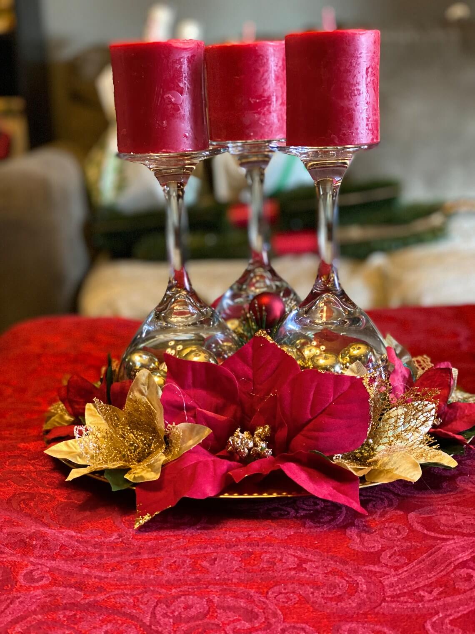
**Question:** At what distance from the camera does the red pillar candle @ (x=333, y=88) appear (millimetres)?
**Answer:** 830 millimetres or so.

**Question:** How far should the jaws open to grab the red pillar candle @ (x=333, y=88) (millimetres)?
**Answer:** About 65 millimetres.

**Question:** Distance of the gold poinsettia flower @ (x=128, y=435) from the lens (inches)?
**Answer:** Depth: 32.6 inches.

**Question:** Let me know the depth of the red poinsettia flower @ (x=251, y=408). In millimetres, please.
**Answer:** 838 millimetres from the camera.

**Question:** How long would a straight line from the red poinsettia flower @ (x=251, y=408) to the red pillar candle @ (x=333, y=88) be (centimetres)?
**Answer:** Looks like 23.6 centimetres.

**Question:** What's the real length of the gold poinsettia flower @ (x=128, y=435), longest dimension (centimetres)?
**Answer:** Maybe 11.7 centimetres.

